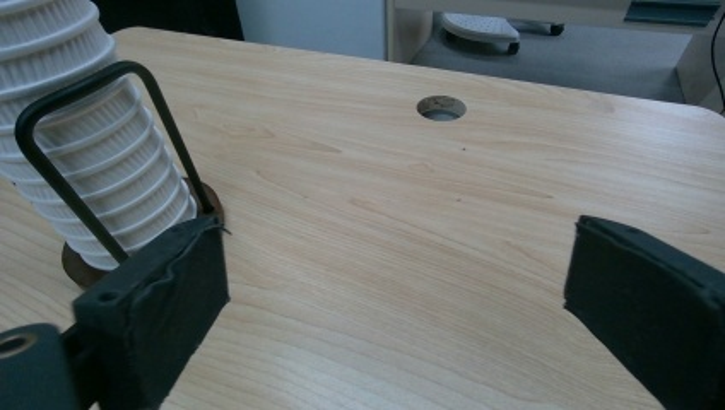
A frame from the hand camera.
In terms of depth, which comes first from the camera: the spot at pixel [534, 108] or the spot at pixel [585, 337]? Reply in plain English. Going with the spot at pixel [585, 337].
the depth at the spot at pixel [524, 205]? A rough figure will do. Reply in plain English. Looks like 11 in.
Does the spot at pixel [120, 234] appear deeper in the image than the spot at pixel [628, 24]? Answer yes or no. No.
